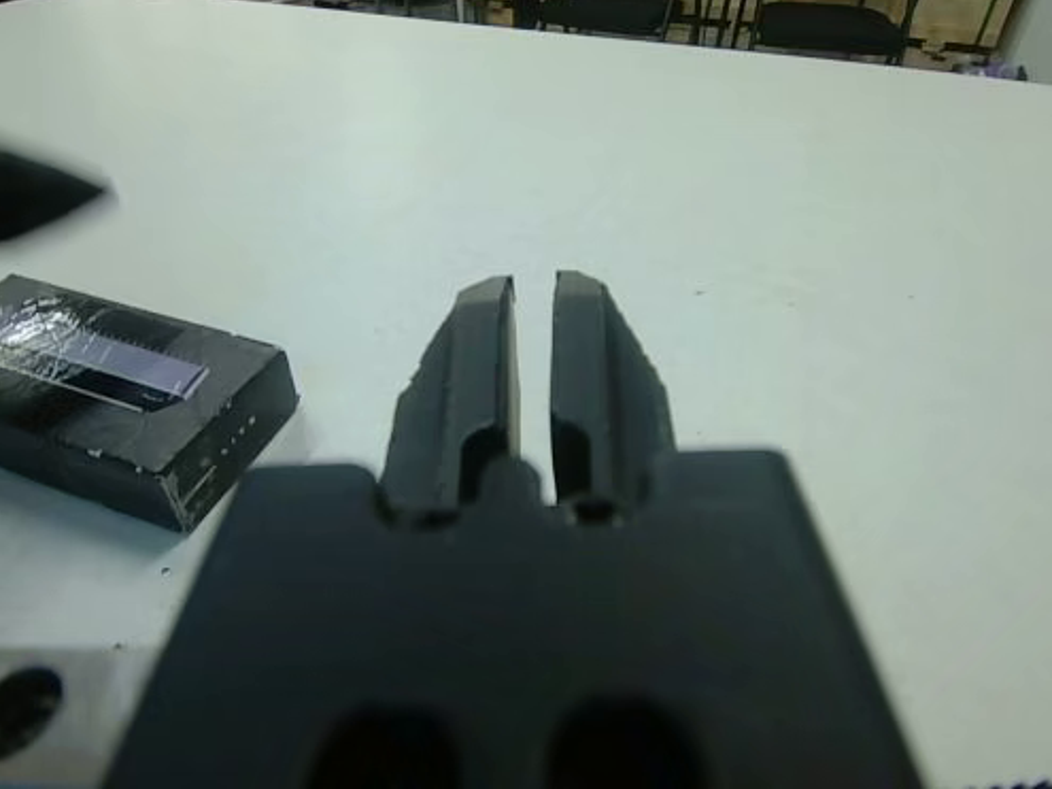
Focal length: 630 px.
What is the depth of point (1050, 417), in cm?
22.4
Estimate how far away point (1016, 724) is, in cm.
14.3
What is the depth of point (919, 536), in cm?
18.4
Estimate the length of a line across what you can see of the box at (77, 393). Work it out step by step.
Actual size ~ 6.2 cm
Edges: (48, 483), (108, 303)
Size in pixels = sqrt((108 - 48)**2 + (483 - 303)**2) = 190 px
